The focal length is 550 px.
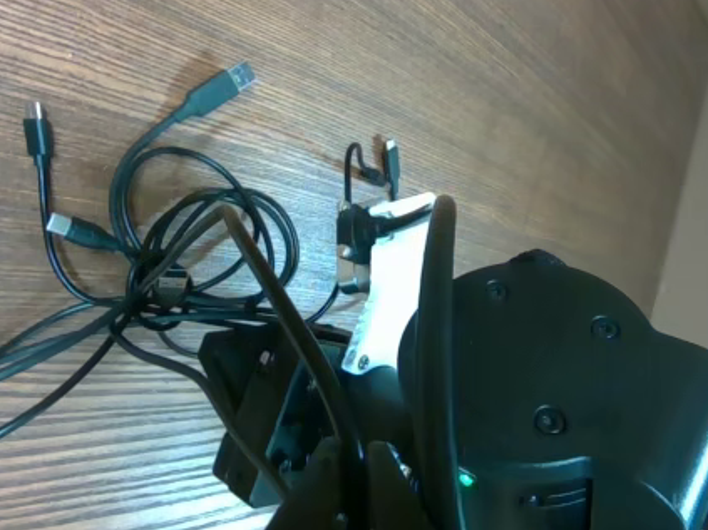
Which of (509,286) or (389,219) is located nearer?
(509,286)

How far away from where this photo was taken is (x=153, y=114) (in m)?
0.279

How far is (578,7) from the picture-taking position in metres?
0.542

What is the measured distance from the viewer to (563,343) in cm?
12.0

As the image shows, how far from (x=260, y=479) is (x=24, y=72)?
0.200m

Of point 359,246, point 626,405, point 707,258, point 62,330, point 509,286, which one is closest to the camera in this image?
point 626,405

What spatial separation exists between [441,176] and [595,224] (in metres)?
0.315

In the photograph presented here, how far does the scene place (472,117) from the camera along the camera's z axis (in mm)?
460

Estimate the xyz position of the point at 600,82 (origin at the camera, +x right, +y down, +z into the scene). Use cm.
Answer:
(27.4, -20.3, 60.3)

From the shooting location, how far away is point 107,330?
0.281m

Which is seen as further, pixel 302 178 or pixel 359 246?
pixel 302 178

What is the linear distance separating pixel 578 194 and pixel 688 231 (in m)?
0.368

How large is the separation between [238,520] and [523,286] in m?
0.312

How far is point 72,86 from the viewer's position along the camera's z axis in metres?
0.251

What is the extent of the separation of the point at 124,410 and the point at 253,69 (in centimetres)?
20.4

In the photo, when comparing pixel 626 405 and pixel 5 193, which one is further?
pixel 5 193

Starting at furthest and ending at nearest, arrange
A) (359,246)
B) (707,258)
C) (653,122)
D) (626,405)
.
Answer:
1. (707,258)
2. (653,122)
3. (359,246)
4. (626,405)

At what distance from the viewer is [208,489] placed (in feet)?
1.129

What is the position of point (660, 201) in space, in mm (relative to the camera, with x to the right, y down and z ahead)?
(462, -96, 811)

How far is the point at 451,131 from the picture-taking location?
44.4cm

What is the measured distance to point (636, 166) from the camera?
0.719 m

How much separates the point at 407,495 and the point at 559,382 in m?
0.057

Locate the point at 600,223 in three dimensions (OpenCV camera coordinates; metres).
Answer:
(0.307, -0.052, 0.675)
